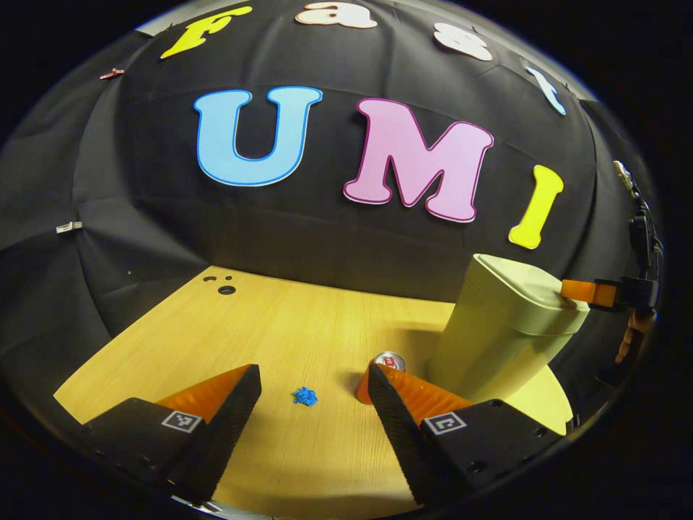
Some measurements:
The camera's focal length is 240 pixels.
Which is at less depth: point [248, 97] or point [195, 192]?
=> point [248, 97]
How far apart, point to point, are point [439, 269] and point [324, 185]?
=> about 0.418 m
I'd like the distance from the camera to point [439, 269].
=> about 0.651 m
